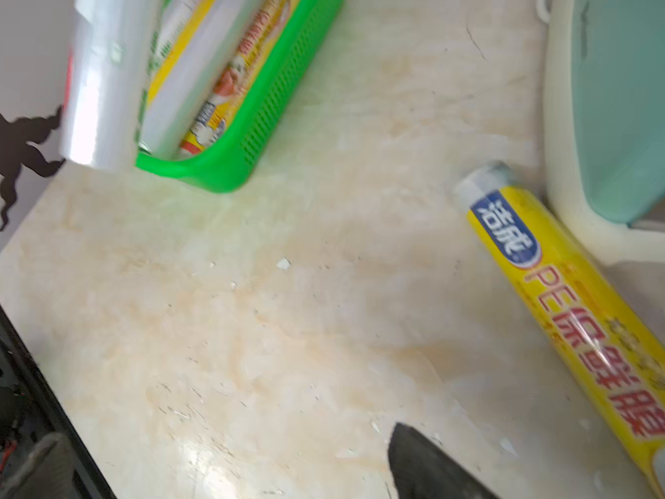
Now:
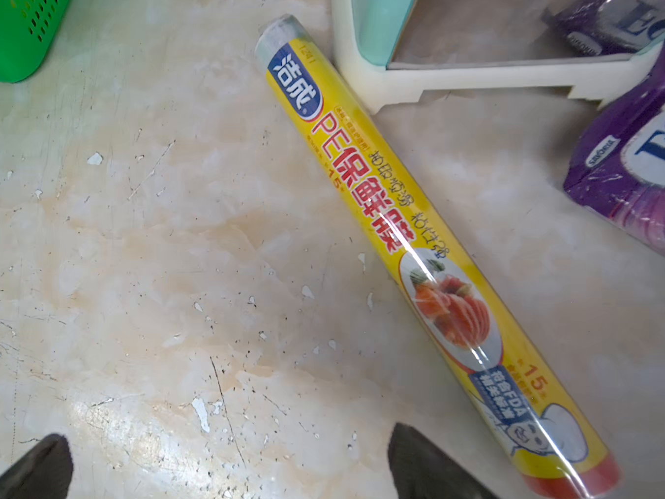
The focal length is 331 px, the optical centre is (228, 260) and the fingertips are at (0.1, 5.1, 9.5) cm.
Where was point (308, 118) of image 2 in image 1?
[520, 265]
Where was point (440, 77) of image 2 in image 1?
out of view
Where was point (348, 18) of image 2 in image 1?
[574, 169]
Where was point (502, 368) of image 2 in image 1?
out of view
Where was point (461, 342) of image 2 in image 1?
out of view
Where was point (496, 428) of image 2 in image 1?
out of view
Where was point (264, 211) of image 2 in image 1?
[455, 344]
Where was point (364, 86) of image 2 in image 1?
[593, 238]
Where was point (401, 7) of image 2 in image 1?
out of view
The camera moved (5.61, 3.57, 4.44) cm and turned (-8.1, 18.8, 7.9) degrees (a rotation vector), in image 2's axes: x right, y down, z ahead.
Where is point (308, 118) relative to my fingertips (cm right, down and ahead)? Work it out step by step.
In image 1: (520, 265)
Lens distortion: small, but non-square pixels can throw off triangulation
Depth by eye ≈ 22.0 cm
Right of the camera ≈ 5.3 cm
Down from the camera ≈ -8.8 cm
From the fingertips = (right, down, depth) - fingertips = (5.3, -8.8, 22.0) - (0.1, 5.1, 9.5) = (5.2, -13.9, 12.5) cm
If I closed now, would that point be between the fingertips? no
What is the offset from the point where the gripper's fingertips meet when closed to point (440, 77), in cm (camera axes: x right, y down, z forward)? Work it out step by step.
In image 1: out of view, so can't triangulate
Depth by eye ≈ 20.4 cm
Right of the camera ≈ 13.1 cm
Down from the camera ≈ -10.5 cm
From the fingertips = (right, down, depth) - fingertips = (13.1, -10.5, 20.4) - (0.1, 5.1, 9.5) = (13.0, -15.6, 10.9) cm
If I closed now, would that point be between the fingertips? no
